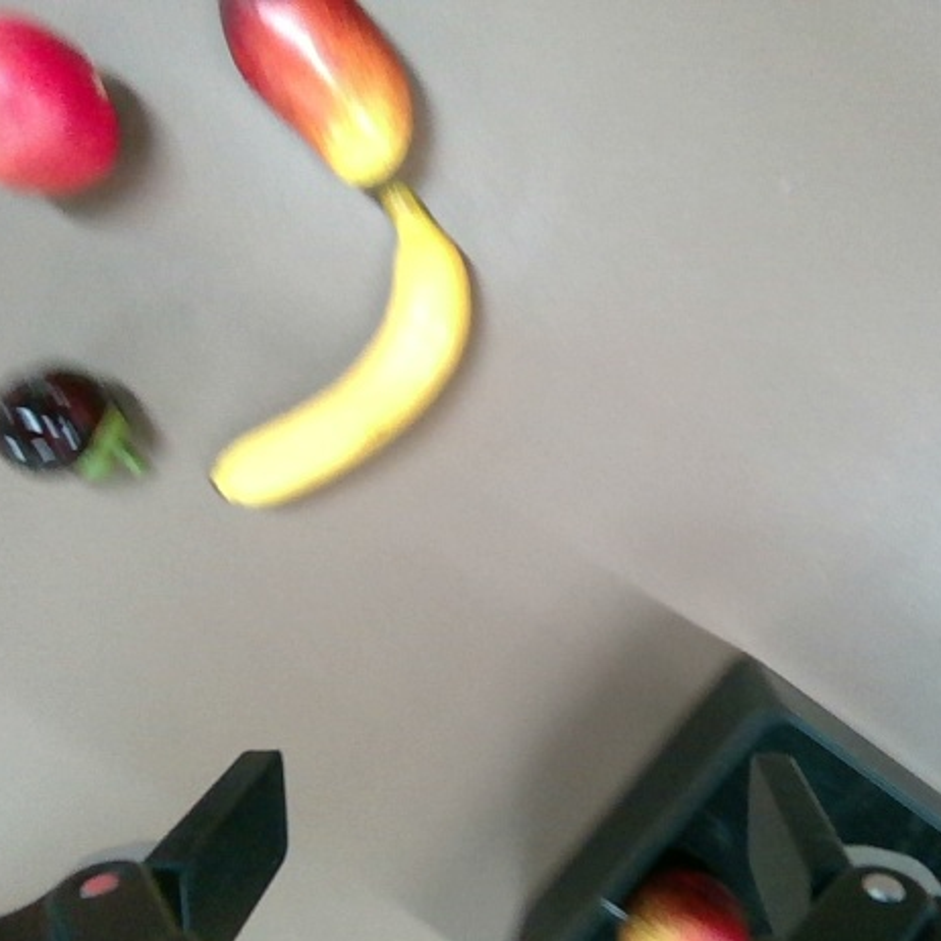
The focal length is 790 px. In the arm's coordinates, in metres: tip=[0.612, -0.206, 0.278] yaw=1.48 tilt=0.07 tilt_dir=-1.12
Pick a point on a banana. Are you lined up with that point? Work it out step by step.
Banana: pixel (404, 367)
Going straight down, the gripper lands at: (577, 546)
Offset right in the picture: about -0.083 m
Offset up in the picture: about 0.100 m
Picture right, in the arm's axes = (cos(yaw), sin(yaw)) = (cos(1.48), sin(1.48)) = (0.091, 0.996)
Picture up, in the arm's axes = (-sin(yaw), cos(yaw)) = (-0.996, 0.091)
Move = offset right * picture right + offset up * picture up = -0.083 * (0.091, 0.996) + 0.100 * (-0.996, 0.091) = (-0.107, -0.074) m
New position = tip + move = (0.612, -0.206) + (-0.107, -0.074) = (0.505, -0.280) m
Length of the move = sqrt((-0.107)^2 + (-0.074)^2) = 0.130 m
Lined up (within 0.02 m)? 0.130 >= 0.02, so no
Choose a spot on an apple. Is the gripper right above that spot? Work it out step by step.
Apple: pixel (685, 927)
Going straight down, the gripper lands at: (577, 546)
Offset right in the picture: about 0.055 m
Offset up in the picture: about -0.192 m
Picture right, in the arm's axes = (cos(yaw), sin(yaw)) = (cos(1.48), sin(1.48)) = (0.091, 0.996)
Picture up, in the arm's axes = (-sin(yaw), cos(yaw)) = (-0.996, 0.091)
Move = offset right * picture right + offset up * picture up = 0.055 * (0.091, 0.996) + (-0.192) * (-0.996, 0.091) = (0.196, 0.037) m
New position = tip + move = (0.612, -0.206) + (0.196, 0.037) = (0.808, -0.169) m
Length of the move = sqrt(0.196^2 + 0.037^2) = 0.199 m
Lined up (within 0.02 m)? 0.199 >= 0.02, so no
